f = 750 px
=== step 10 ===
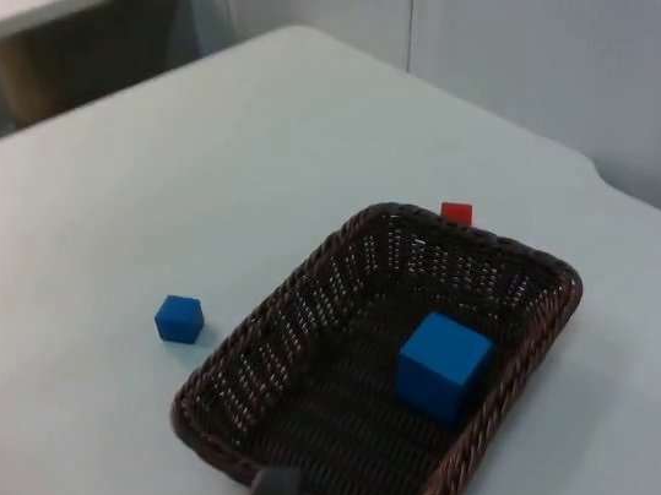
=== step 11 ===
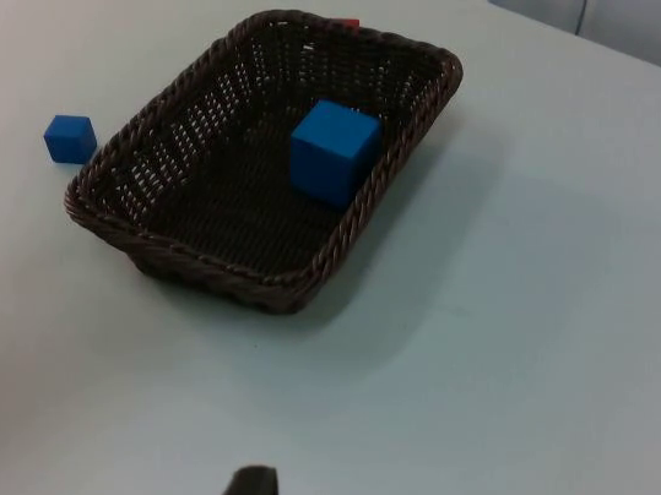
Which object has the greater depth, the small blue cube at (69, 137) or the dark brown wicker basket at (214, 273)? The small blue cube is further.
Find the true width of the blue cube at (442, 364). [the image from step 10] About 5.4 centimeters, judging by the image.
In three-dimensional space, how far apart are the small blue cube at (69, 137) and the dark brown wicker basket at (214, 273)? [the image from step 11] That's roughly 23.0 centimeters.
